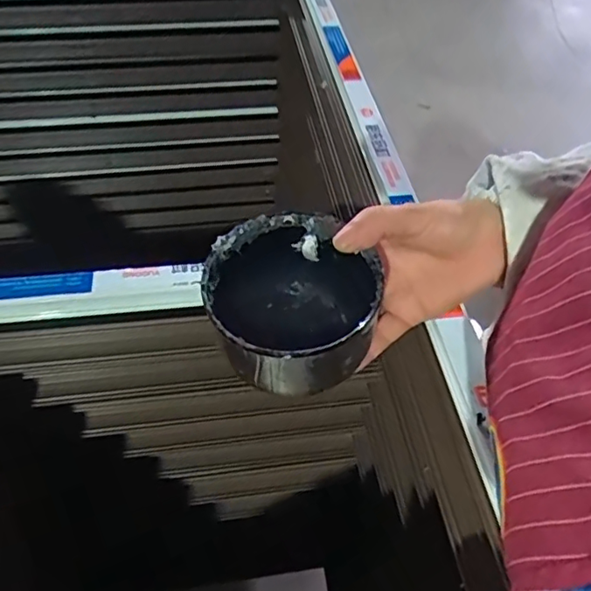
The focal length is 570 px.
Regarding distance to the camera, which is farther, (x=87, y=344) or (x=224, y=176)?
(x=224, y=176)

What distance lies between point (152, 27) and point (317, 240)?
1008mm

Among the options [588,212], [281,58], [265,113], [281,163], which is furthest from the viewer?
[281,163]

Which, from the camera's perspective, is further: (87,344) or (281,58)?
(281,58)

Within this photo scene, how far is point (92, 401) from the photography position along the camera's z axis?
574 mm

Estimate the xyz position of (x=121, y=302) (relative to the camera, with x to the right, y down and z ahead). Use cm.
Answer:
(-14.1, 0.5, 46.7)

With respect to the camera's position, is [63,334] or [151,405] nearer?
[63,334]

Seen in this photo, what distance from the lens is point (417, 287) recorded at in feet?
1.258

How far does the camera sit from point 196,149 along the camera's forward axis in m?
1.420

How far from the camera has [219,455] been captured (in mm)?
713

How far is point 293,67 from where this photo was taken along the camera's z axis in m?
1.278

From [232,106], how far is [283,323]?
109.8cm

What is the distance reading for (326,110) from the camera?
803 millimetres

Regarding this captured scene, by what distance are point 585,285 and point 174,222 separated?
142.4 centimetres

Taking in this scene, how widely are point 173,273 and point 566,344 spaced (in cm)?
32.2

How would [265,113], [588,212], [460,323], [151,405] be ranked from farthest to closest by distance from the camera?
[265,113] > [151,405] > [460,323] > [588,212]

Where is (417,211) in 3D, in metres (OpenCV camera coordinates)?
(0.072, -0.050, 0.338)

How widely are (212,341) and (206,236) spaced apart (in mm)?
1186

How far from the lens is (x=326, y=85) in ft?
2.780

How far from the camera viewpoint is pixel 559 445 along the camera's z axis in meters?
0.218

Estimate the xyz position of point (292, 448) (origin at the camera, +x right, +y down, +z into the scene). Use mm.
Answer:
(-4, 193, 726)

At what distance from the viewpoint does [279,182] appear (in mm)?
1591

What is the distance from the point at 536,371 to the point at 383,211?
0.131 m
